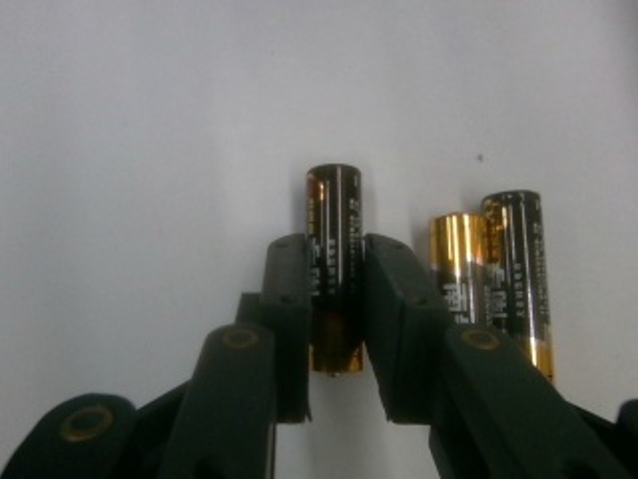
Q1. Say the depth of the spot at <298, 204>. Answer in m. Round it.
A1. approximately 0.12 m

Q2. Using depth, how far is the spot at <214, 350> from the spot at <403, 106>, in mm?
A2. approximately 90 mm

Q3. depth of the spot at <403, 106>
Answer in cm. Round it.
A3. approximately 12 cm

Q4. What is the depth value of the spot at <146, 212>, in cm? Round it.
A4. approximately 11 cm

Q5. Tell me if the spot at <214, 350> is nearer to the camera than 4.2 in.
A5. yep

